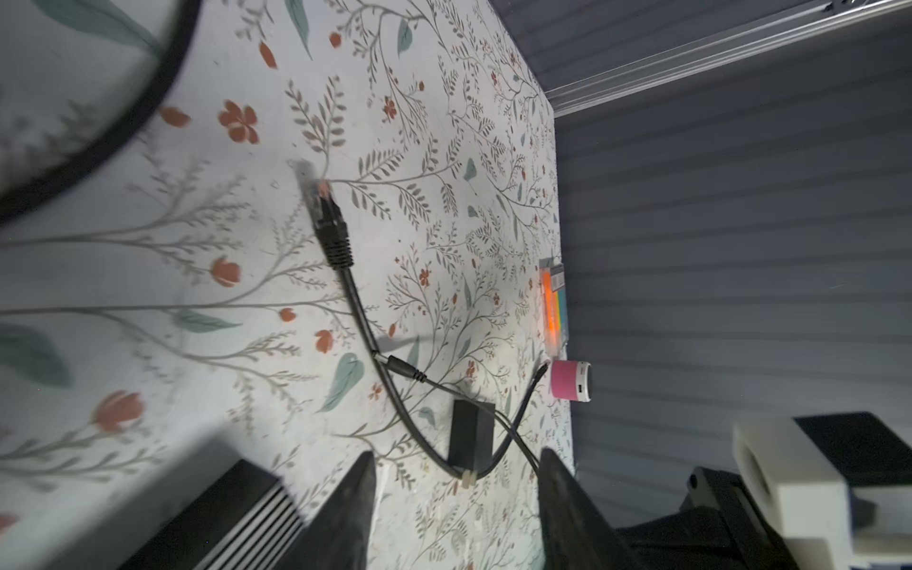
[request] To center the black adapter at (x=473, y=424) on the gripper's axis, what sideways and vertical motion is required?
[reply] Right 1.6 centimeters and down 12.3 centimeters.
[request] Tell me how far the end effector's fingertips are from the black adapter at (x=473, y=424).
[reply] 17.6 centimeters.
